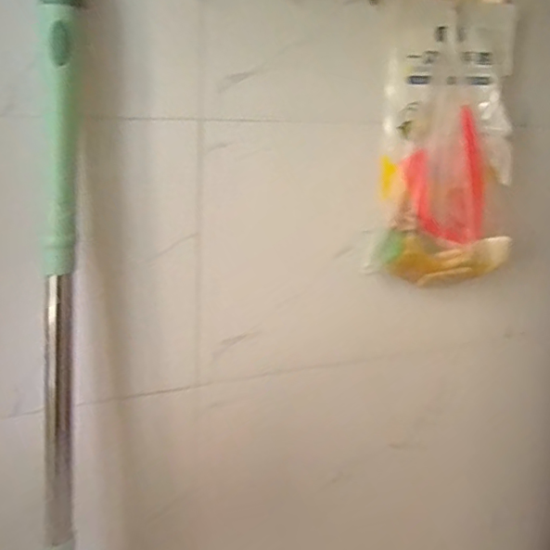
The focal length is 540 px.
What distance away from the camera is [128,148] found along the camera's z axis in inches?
21.95

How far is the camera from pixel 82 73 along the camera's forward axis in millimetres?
497

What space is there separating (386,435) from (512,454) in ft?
0.74

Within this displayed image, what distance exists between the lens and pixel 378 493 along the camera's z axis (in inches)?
30.11

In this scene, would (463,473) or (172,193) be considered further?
(463,473)

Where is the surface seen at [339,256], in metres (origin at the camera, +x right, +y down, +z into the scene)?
(0.081, -0.025, 0.644)

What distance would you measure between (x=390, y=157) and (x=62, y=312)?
0.37 meters

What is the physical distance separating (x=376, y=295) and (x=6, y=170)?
16.43 inches

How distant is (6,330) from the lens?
2.060 feet

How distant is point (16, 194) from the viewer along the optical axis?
0.57 m

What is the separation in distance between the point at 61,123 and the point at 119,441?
1.137ft

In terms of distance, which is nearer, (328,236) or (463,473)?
(328,236)

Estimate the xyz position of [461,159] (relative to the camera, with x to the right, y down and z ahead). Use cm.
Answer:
(22.1, -13.4, 59.6)

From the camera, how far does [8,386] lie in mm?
634

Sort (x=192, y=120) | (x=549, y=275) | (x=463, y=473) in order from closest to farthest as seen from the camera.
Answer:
(x=192, y=120) < (x=549, y=275) < (x=463, y=473)

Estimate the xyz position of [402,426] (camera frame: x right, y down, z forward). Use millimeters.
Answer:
(172, 188, 746)

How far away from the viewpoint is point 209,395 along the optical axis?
67.4cm

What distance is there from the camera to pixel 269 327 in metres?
0.66

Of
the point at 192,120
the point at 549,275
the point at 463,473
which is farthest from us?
the point at 463,473

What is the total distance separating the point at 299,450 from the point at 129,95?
0.46 metres

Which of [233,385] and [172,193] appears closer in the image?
[172,193]

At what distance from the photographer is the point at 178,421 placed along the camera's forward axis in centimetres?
67.9

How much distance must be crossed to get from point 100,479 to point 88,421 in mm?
69
